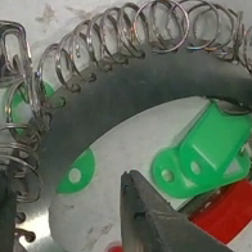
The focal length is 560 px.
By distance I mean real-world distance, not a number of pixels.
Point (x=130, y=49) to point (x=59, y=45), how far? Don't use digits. Three centimetres.
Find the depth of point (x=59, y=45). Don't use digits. Twenty-two centimetres.
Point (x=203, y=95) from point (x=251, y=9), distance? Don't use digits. Five centimetres.
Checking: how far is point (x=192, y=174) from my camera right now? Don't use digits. Twenty-four centimetres.
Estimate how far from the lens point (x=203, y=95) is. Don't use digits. Twenty-four centimetres.
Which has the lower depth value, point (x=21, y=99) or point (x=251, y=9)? Point (x=21, y=99).
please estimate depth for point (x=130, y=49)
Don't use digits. Twenty-three centimetres.
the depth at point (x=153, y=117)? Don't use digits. Twenty-four centimetres.
